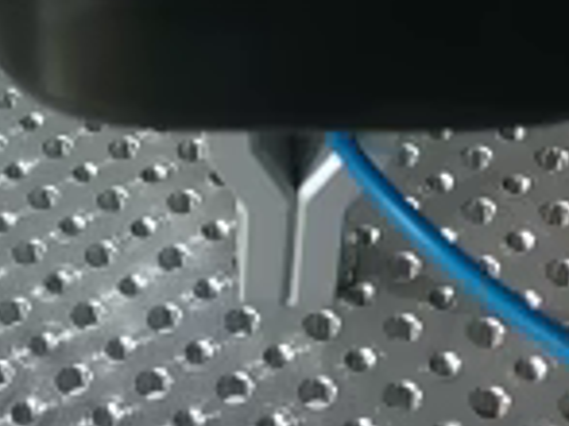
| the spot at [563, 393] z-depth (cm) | 28.2 |
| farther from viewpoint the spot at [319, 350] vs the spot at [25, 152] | spot at [25, 152] |
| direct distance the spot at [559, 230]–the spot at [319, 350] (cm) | 7.3 |
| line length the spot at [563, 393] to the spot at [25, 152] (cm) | 16.4 |
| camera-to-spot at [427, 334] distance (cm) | 29.4 |
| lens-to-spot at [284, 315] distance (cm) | 29.8 |
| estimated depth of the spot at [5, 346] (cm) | 29.5 |
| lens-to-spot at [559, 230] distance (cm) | 31.4 |
